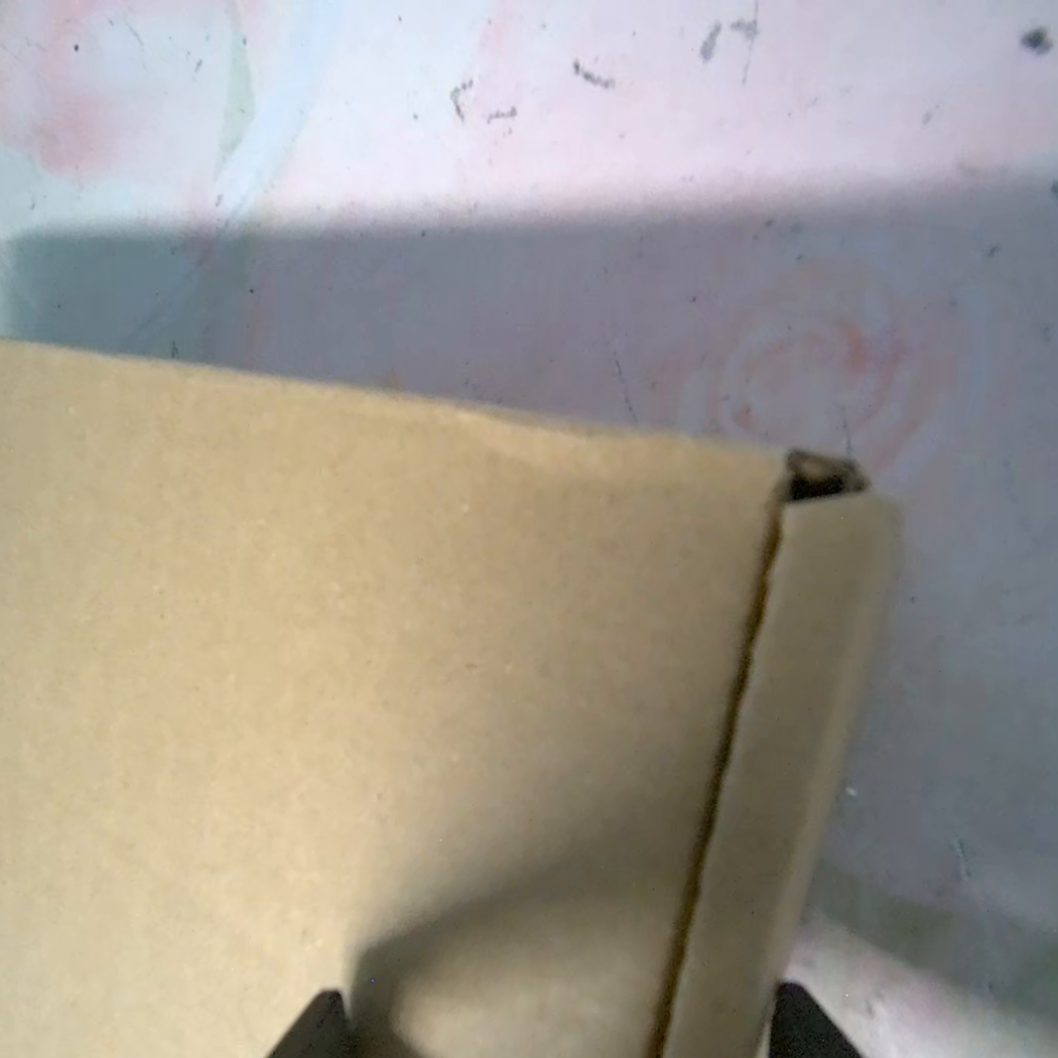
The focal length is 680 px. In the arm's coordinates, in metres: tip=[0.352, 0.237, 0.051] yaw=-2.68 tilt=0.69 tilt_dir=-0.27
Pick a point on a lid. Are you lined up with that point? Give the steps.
Lid: at (248, 681)
Where the gripper would land, going straight down: (548, 1013)
Error right in the image: about -0.051 m
Error up in the image: about 0.042 m
Image right, in the arm's axes = (cos(yaw), sin(yaw)) = (cos(-2.68), sin(-2.68)) = (-0.895, -0.445)
Image up, in the arm's axes = (-sin(yaw), cos(yaw)) = (0.445, -0.895)
Move = error right * image right + error up * image up = -0.051 * (-0.895, -0.445) + 0.042 * (0.445, -0.895) = (0.064, -0.015) m
New position = tip + move = (0.352, 0.237) + (0.064, -0.015) = (0.416, 0.222) m
Length of the move = sqrt(0.064^2 + (-0.015)^2) = 0.066 m
Lined up (within 0.02 m)? 0.066 >= 0.02, so no
